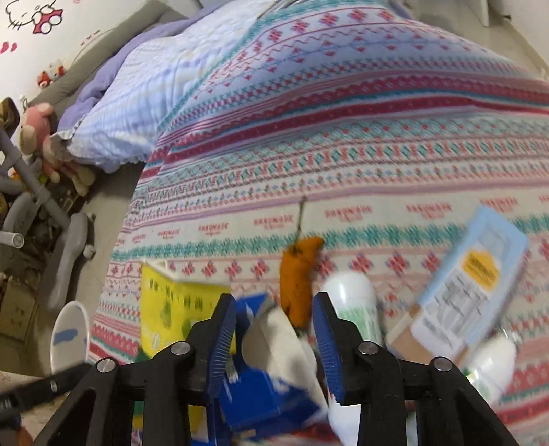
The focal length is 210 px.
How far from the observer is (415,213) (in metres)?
0.18

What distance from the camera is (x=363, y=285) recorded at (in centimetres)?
14.5

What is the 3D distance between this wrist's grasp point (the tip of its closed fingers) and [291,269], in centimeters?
5.0

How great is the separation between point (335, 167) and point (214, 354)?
0.633 feet

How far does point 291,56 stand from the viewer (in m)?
0.18

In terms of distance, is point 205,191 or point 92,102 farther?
point 92,102

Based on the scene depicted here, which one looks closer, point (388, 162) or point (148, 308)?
point (148, 308)

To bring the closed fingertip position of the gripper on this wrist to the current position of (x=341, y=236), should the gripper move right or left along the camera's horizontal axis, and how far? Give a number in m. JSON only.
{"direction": "right", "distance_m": 0.055}

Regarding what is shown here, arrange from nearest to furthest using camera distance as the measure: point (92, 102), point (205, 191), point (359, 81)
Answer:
point (359, 81) < point (205, 191) < point (92, 102)

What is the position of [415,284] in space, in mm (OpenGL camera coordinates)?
(110, -43, -159)

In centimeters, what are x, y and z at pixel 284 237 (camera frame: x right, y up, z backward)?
(1.0, -0.8, -21.0)

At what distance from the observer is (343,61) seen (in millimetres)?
184

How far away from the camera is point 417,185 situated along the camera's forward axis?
187 mm

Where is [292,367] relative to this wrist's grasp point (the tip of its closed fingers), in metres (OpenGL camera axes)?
(0.011, -0.054, -0.008)

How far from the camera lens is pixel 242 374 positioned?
0.14 metres

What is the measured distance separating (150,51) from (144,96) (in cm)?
59.4

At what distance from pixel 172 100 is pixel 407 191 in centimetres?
39.3

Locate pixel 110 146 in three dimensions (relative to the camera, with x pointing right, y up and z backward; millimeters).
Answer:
(-488, 246, -556)

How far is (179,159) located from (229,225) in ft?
0.46

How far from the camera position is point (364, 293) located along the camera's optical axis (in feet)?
0.47

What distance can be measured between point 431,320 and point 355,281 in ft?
0.19

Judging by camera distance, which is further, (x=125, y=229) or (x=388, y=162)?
(x=125, y=229)

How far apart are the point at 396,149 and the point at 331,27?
0.13 metres

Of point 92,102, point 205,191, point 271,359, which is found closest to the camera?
point 271,359

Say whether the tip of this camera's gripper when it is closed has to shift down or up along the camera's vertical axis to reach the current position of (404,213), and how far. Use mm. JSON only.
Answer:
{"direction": "up", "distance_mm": 50}

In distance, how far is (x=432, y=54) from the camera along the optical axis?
0.15 metres

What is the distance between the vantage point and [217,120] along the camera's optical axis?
252 mm
